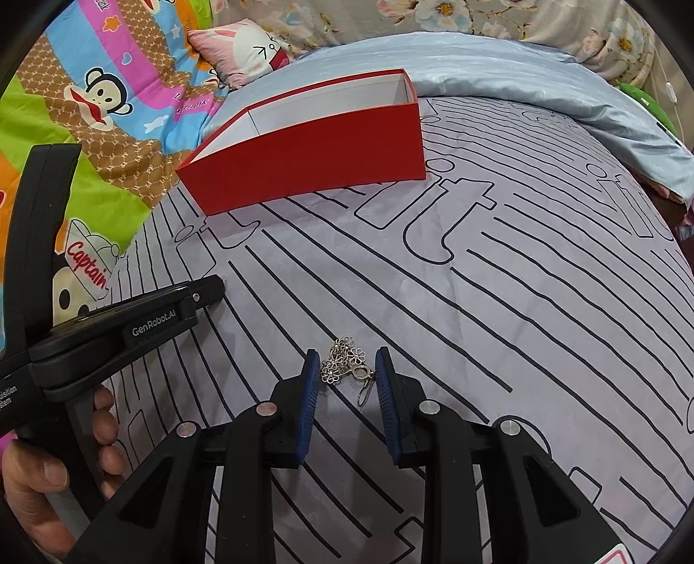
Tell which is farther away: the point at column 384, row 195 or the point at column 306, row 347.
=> the point at column 384, row 195
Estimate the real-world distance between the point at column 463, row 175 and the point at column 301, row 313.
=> 0.165 m
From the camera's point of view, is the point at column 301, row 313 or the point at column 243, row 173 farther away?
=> the point at column 243, row 173
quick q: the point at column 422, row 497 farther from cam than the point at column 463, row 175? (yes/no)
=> no
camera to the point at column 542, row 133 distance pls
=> 0.211 m
